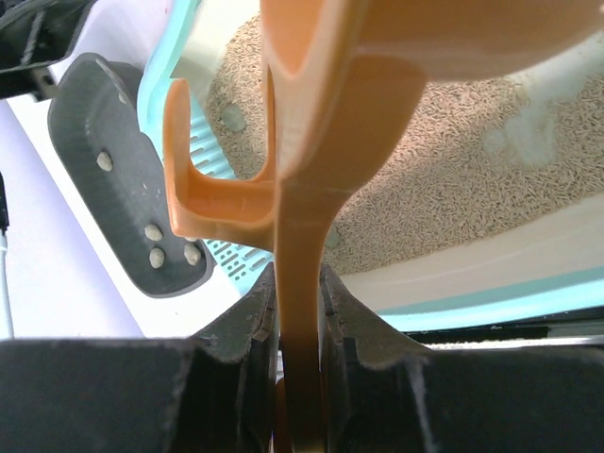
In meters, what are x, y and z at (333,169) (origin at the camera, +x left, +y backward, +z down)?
(-0.006, -0.073, -0.011)

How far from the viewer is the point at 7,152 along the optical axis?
786 millimetres

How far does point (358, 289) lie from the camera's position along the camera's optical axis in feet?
1.40

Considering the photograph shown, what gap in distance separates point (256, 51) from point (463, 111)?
22.0 centimetres

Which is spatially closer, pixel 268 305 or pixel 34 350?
pixel 34 350

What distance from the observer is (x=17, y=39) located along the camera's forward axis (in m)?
0.20

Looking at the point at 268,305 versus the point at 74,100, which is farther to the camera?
the point at 74,100

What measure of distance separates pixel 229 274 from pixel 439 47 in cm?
37.6

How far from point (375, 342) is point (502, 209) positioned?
0.972 feet

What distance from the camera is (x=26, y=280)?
758 mm

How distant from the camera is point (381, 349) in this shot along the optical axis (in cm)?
6.9

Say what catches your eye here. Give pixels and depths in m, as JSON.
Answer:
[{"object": "box", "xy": [528, 302], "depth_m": 0.233}, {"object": "orange slotted scoop", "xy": [302, 236], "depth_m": 0.086}]

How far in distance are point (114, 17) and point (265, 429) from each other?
597 millimetres

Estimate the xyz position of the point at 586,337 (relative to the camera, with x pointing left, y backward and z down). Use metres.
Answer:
(-0.259, -0.336, 0.102)

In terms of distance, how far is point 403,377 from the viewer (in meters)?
0.04

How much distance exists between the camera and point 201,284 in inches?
20.95

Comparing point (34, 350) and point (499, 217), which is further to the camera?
point (499, 217)

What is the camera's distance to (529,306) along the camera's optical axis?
0.23 metres
